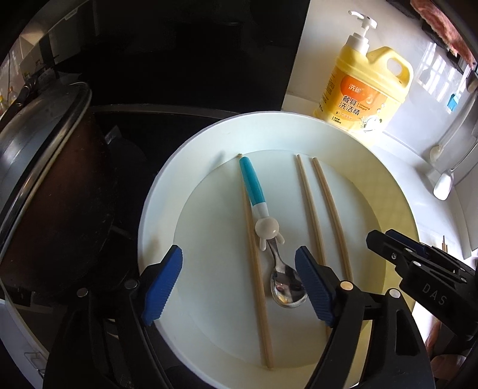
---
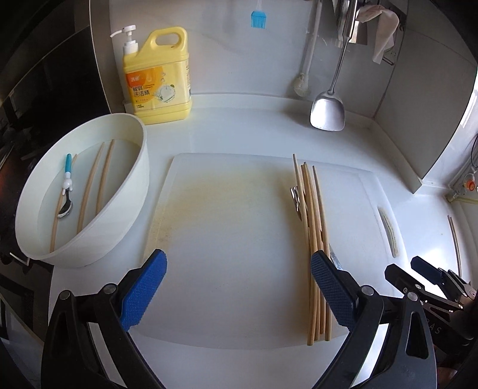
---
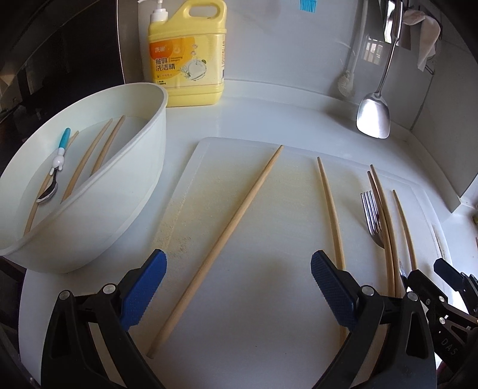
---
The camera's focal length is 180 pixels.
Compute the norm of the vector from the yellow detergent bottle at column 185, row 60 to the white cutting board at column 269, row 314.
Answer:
distance from the yellow detergent bottle at column 185, row 60 to the white cutting board at column 269, row 314 is roughly 35.2 cm
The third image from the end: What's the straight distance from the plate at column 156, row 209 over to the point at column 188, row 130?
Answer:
Straight-line distance, the plate at column 156, row 209 to the point at column 188, row 130: 18.9 cm.
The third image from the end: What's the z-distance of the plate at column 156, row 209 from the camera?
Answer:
The plate at column 156, row 209 lies at roughly 13.0 cm from the camera.
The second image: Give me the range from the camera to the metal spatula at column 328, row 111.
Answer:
Seen from the camera, the metal spatula at column 328, row 111 lies at a depth of 35.0 cm.
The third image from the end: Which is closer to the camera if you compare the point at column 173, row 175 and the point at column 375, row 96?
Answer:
Of the point at column 173, row 175 and the point at column 375, row 96, the camera is closer to the point at column 173, row 175.
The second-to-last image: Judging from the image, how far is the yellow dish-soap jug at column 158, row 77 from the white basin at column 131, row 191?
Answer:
The estimated distance from the white basin at column 131, row 191 to the yellow dish-soap jug at column 158, row 77 is 25.0 cm.
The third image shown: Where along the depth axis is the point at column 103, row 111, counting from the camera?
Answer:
The estimated depth of the point at column 103, row 111 from the camera is 22.1 cm.
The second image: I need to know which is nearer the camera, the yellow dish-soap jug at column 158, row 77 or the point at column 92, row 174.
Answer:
For the yellow dish-soap jug at column 158, row 77 versus the point at column 92, row 174, closer to the camera is the point at column 92, row 174.
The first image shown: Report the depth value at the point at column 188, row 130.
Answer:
In camera coordinates, the point at column 188, row 130 has a depth of 27.5 cm.
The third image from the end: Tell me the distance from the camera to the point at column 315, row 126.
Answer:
The distance between the camera and the point at column 315, row 126 comes out to 20.3 cm.
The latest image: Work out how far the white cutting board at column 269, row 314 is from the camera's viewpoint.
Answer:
From the lens, the white cutting board at column 269, row 314 is about 10.2 cm away.
